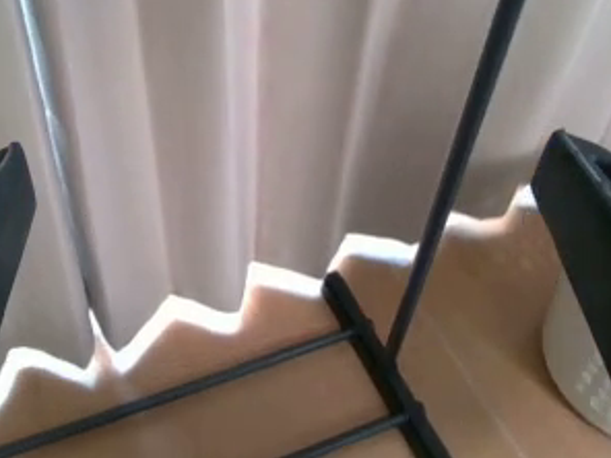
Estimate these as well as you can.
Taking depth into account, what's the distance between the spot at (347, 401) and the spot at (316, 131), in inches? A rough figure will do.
18 in.
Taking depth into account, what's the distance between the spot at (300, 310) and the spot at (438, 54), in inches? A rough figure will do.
20 in.
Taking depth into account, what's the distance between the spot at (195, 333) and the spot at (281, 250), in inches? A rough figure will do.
8 in.
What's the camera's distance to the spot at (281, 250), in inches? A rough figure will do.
47 in.
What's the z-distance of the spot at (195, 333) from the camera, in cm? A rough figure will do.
118 cm.
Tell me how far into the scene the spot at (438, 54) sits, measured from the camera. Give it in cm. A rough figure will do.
99 cm.
